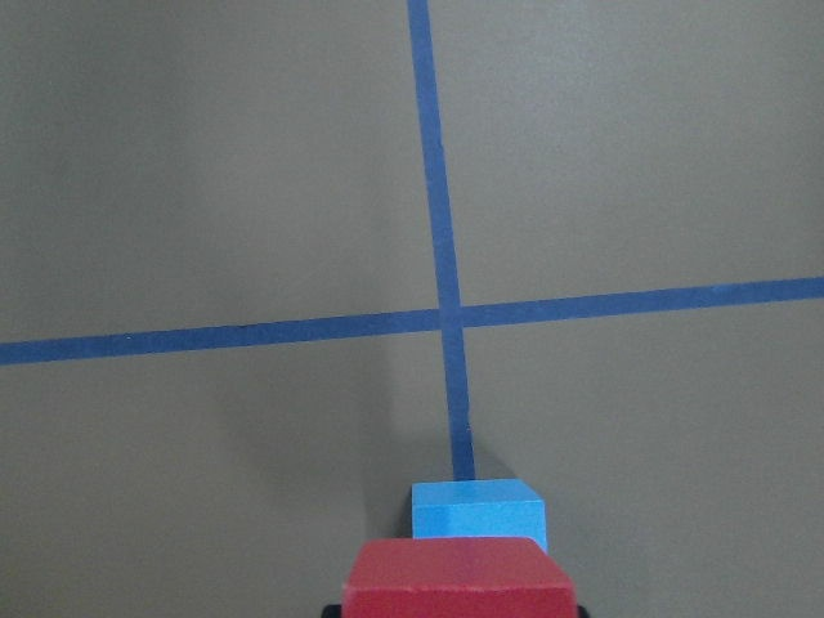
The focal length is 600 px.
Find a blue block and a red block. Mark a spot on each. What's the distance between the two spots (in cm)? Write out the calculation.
Blue block: at (502, 507), depth: about 21.8 cm
Red block: at (402, 578), depth: about 14.5 cm
Difference in the image plane: about 3.6 cm
Depth difference = 21.8 - 14.5 = 7.3 cm
Distance = sqrt(difference in the image plane^2 + depth difference^2) = sqrt(3.6^2 + 7.3^2) = 8.1 cm
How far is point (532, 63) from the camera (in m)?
0.29
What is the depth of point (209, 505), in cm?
26.6
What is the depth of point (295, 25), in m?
0.29
